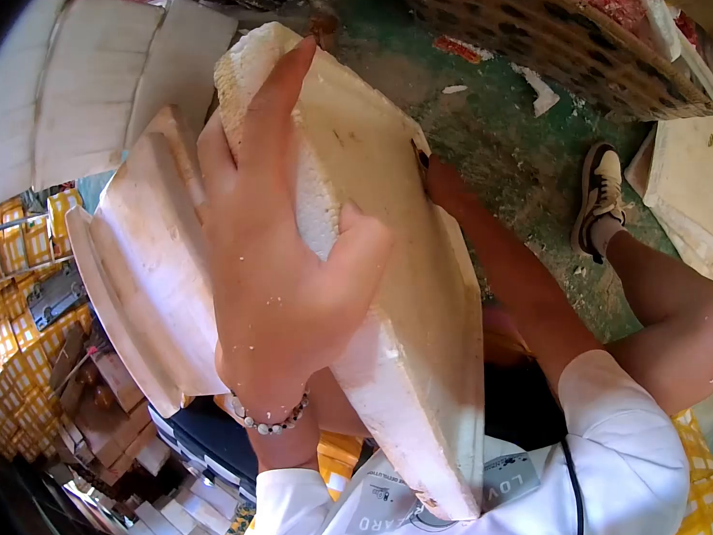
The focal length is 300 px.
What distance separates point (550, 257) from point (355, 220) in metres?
0.708

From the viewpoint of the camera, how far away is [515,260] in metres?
0.381

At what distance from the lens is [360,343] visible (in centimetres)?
15.4

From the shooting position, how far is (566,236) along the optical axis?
1.959ft

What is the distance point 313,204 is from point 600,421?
11.94 inches

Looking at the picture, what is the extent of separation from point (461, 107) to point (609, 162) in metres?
0.372

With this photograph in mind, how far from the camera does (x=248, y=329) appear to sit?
5.12 inches

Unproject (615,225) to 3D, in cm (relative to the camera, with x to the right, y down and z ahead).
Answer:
(53.1, -9.1, 43.2)

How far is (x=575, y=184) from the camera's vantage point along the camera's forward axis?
544 millimetres

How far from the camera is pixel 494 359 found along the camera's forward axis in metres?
0.553

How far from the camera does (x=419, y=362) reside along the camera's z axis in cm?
27.0

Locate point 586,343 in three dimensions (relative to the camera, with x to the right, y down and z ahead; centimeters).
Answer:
(26.4, 9.0, 25.8)

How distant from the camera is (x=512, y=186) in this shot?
1.999ft

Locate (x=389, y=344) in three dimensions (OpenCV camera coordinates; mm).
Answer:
(17, 40, 149)

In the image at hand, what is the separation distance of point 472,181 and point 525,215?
0.156 metres

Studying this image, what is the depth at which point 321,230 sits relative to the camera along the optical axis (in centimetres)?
13.8
